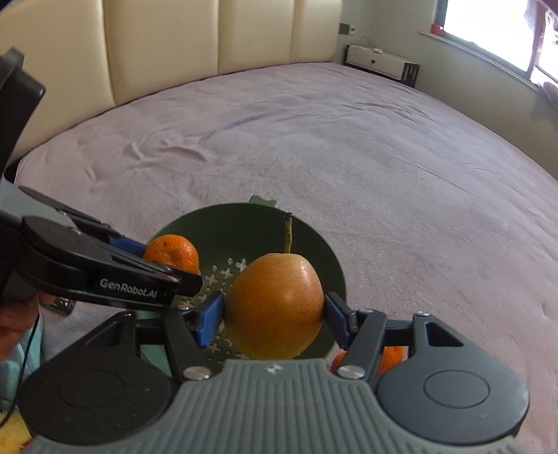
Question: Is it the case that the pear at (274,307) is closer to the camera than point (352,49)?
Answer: yes

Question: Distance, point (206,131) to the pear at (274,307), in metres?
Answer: 0.568 m

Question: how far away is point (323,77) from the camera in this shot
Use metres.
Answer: 1.093 m

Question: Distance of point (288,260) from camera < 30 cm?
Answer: yes

